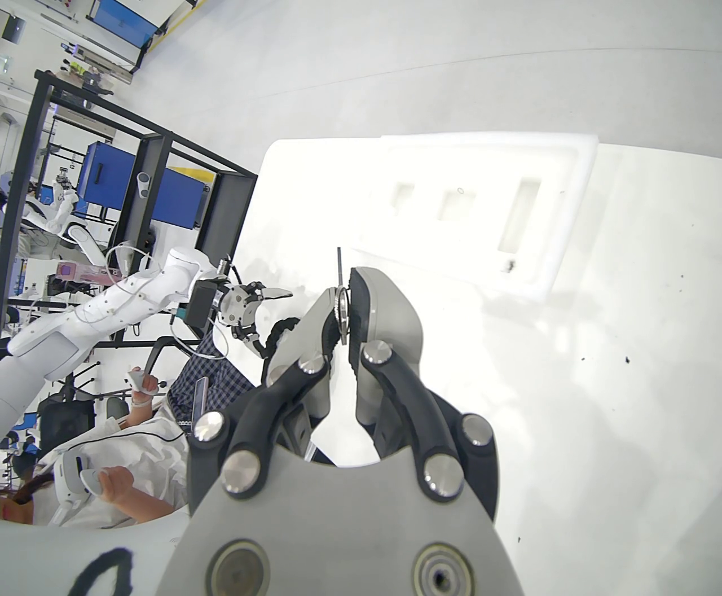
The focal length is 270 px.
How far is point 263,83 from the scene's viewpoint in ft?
6.29

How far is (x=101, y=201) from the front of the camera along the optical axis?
1680 millimetres

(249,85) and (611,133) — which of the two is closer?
(611,133)

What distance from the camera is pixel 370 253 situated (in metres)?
0.47

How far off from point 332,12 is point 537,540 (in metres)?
2.45

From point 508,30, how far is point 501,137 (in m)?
1.11

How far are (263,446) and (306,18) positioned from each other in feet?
8.32

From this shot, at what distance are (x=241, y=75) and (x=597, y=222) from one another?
108.31 inches

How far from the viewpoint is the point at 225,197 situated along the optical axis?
126.0cm

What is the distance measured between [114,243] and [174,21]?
4.58m

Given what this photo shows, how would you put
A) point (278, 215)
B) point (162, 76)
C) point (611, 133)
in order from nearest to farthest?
point (278, 215), point (611, 133), point (162, 76)

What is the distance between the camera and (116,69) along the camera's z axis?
3860 mm

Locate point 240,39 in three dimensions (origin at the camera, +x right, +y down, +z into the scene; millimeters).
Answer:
(-999, -2208, 2271)

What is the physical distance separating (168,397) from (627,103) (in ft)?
5.84

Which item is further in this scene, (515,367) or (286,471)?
(515,367)

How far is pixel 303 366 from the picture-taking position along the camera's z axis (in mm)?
83

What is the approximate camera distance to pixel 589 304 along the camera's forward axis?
308 mm

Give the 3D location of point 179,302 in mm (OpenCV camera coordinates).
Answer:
(-346, 31, 529)

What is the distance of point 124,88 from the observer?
439.1 cm

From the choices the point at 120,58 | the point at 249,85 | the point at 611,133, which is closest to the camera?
the point at 611,133

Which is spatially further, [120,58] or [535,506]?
[120,58]

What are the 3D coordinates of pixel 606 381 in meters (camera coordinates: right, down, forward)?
(0.293, 0.110, 0.289)

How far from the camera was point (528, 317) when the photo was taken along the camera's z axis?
34.4 cm
